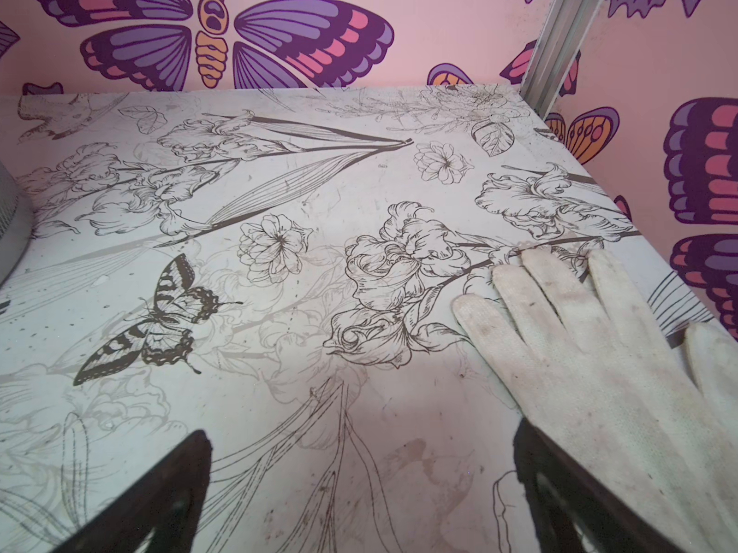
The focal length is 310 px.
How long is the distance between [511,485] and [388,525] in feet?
0.201

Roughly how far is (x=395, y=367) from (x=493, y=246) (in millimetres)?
122

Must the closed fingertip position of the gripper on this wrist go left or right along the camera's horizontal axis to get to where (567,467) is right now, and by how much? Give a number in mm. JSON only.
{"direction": "right", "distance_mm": 49}

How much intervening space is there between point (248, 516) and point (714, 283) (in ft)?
1.186

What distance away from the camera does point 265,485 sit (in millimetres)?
147

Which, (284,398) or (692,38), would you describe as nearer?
(284,398)

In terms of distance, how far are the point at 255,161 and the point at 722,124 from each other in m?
0.378

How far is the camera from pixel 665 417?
0.555 feet

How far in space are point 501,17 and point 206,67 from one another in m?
0.344

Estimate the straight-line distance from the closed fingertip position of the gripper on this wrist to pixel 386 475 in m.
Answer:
0.069

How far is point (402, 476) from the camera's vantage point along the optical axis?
152 mm

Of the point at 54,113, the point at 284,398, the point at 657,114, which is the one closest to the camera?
the point at 284,398

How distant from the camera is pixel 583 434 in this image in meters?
0.163

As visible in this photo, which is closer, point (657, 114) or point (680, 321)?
point (680, 321)

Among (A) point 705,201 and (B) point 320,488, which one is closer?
(B) point 320,488

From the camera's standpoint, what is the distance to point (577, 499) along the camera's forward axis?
0.234ft

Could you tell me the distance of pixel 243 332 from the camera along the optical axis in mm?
189

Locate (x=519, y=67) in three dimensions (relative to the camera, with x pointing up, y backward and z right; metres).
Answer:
(0.251, -0.401, 0.193)

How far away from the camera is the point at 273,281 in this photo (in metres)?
0.212

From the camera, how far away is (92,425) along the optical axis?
0.156 meters

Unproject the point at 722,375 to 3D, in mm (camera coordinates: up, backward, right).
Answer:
(-53, -184, 203)

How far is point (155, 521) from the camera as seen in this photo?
7.2cm

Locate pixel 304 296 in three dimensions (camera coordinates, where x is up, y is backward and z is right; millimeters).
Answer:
(-12, -207, -43)

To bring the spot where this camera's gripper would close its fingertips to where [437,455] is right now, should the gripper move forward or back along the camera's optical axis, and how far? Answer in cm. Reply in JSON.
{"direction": "forward", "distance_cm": 6.2}

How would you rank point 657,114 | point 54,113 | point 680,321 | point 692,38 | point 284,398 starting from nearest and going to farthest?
point 284,398 < point 680,321 < point 692,38 < point 657,114 < point 54,113

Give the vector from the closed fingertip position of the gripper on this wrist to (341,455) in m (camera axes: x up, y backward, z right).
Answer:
(-0.034, -0.059, -0.013)
